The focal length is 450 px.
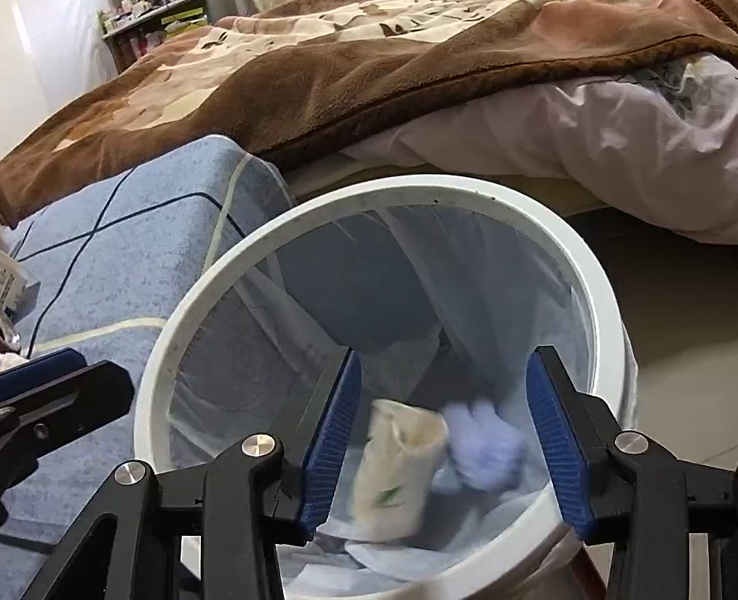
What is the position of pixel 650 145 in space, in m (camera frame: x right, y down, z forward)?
(0.386, -0.208, 0.505)

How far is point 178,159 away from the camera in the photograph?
1.466 ft

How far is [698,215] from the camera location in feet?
1.807

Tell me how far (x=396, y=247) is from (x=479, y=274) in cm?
5.7

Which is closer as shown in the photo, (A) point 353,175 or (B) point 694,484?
(B) point 694,484

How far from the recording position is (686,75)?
472mm

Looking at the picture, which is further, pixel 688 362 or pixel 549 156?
pixel 688 362

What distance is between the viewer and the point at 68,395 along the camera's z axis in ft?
0.365

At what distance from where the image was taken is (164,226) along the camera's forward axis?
13.71 inches

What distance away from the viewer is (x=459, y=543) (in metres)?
0.230

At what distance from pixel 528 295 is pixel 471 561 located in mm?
150

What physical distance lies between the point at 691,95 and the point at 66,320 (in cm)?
79.2

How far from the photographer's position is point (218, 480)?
0.243 feet

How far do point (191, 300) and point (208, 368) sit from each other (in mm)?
41

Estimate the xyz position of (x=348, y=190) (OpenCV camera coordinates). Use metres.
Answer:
(-0.013, -0.068, 0.276)

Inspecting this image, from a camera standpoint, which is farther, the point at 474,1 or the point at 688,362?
the point at 474,1

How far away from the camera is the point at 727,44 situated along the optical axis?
45.8cm
